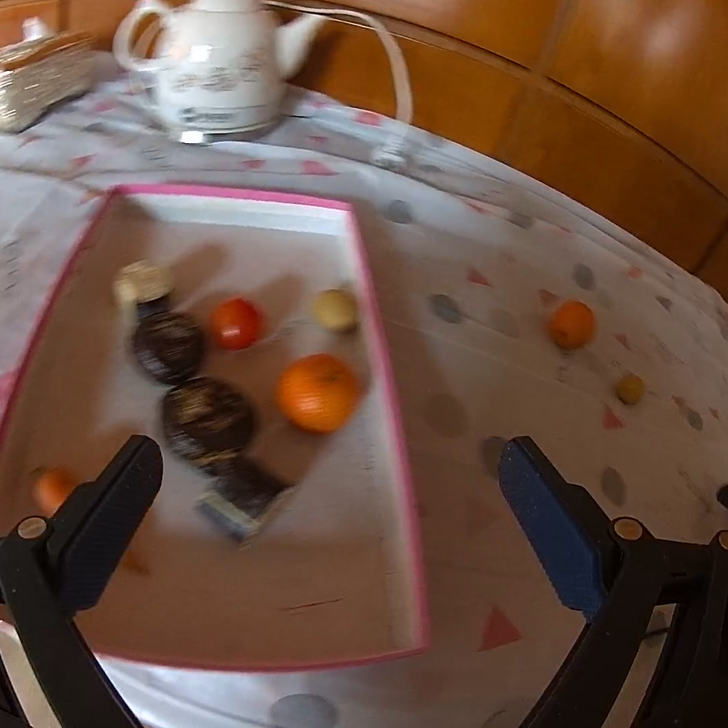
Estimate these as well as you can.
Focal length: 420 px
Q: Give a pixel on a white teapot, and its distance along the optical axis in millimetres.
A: (219, 61), 347 mm
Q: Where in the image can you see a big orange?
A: (317, 392)
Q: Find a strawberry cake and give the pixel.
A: Not visible
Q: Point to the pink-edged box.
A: (311, 569)
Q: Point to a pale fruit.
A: (335, 310)
